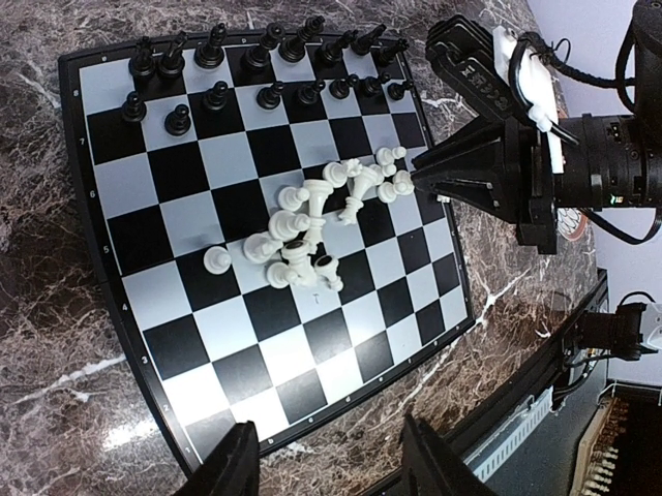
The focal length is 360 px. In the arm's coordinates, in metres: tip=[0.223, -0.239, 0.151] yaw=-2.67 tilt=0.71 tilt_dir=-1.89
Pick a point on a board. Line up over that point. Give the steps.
Board: pixel (226, 348)
Going straight down, the gripper lands at: (219, 353)
Error right in the image ≈ 0.004 m
Error up in the image ≈ 0.003 m
Image right, in the arm's axes = (cos(yaw), sin(yaw)) = (cos(-2.67), sin(-2.67)) = (-0.891, -0.454)
Image up, in the arm's axes = (-sin(yaw), cos(yaw)) = (0.454, -0.891)
Move = error right × image right + error up × image up = 0.004 × (-0.891, -0.454) + 0.003 × (0.454, -0.891) = (-0.002, -0.004) m
Goal = tip + move = (0.223, -0.239) + (-0.002, -0.004) = (0.221, -0.243) m
Length of the move = √((-0.002)² + (-0.004)²) = 0.004 m
Lined up before moving (within 0.02 m)? 0.004 < 0.02, so yes
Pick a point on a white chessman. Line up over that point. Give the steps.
White chessman: pixel (261, 247)
Going straight down, the gripper lands at: (219, 353)
Error right in the image ≈ 0.017 m
Error up in the image ≈ 0.061 m
Image right, in the arm's axes = (cos(yaw), sin(yaw)) = (cos(-2.67), sin(-2.67)) = (-0.891, -0.454)
Image up, in the arm's axes = (-sin(yaw), cos(yaw)) = (0.454, -0.891)
Move = error right × image right + error up × image up = 0.017 × (-0.891, -0.454) + 0.061 × (0.454, -0.891) = (0.013, -0.062) m
Goal = tip + move = (0.223, -0.239) + (0.013, -0.062) = (0.236, -0.301) m
Length of the move = √(0.013² + (-0.062)²) = 0.063 m
Lined up before moving (within 0.02 m)? 0.063 ≥ 0.02, so no
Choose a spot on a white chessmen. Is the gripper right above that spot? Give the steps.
White chessmen: pixel (217, 260)
Going straight down, the gripper lands at: (219, 353)
Error right in the image ≈ -0.001 m
Error up in the image ≈ 0.055 m
Image right, in the arm's axes = (cos(yaw), sin(yaw)) = (cos(-2.67), sin(-2.67)) = (-0.891, -0.454)
Image up, in the arm's axes = (-sin(yaw), cos(yaw)) = (0.454, -0.891)
Move = error right × image right + error up × image up = -0.001 × (-0.891, -0.454) + 0.055 × (0.454, -0.891) = (0.026, -0.049) m
Goal = tip + move = (0.223, -0.239) + (0.026, -0.049) = (0.249, -0.288) m
Length of the move = √(0.026² + (-0.049)²) = 0.055 m
Lined up (within 0.02 m)? 0.055 ≥ 0.02, so no
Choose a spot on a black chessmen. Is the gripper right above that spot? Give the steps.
Black chessmen: pixel (210, 56)
Going straight down, the gripper lands at: (219, 353)
Error right in the image ≈ -0.013 m
Error up in the image ≈ 0.181 m
Image right, in the arm's axes = (cos(yaw), sin(yaw)) = (cos(-2.67), sin(-2.67)) = (-0.891, -0.454)
Image up, in the arm's axes = (-sin(yaw), cos(yaw)) = (0.454, -0.891)
Move = error right × image right + error up × image up = -0.013 × (-0.891, -0.454) + 0.181 × (0.454, -0.891) = (0.094, -0.155) m
Goal = tip + move = (0.223, -0.239) + (0.094, -0.155) = (0.317, -0.394) m
Length of the move = √(0.094² + (-0.155)²) = 0.181 m
Lined up (within 0.02 m)? 0.181 ≥ 0.02, so no
